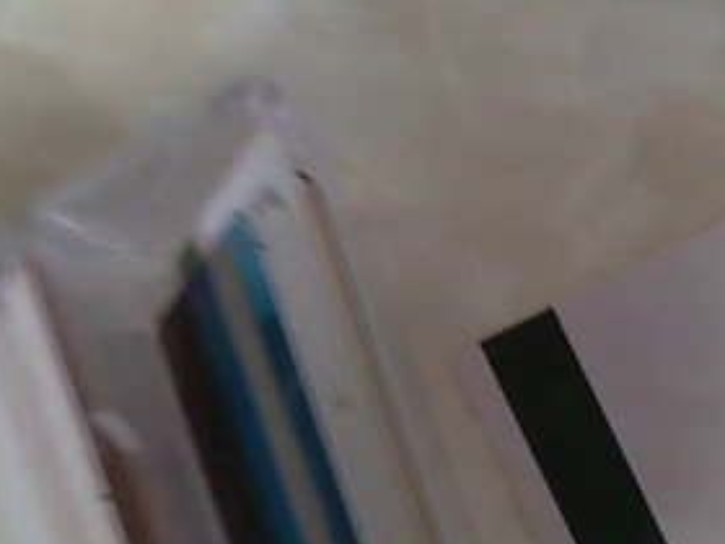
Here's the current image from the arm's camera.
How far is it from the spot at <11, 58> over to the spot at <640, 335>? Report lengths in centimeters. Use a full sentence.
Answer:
Measured in 3D, the distance from the spot at <11, 58> to the spot at <640, 335> is 11.6 cm.
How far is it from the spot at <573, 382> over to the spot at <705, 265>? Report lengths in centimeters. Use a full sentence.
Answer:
Measured in 3D, the distance from the spot at <573, 382> to the spot at <705, 265> is 2.6 cm.
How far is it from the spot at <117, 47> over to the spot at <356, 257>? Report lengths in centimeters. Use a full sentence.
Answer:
Measured in 3D, the distance from the spot at <117, 47> to the spot at <356, 257> is 5.4 cm.
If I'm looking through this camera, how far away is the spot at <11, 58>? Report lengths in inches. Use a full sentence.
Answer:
In this image, the depth of the spot at <11, 58> is roughly 7.3 in.
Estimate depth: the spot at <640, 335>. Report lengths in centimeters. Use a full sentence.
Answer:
From the lens, the spot at <640, 335> is about 14.4 cm away.
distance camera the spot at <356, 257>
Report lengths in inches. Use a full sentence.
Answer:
The spot at <356, 257> appears at a camera distance of 6.3 in.
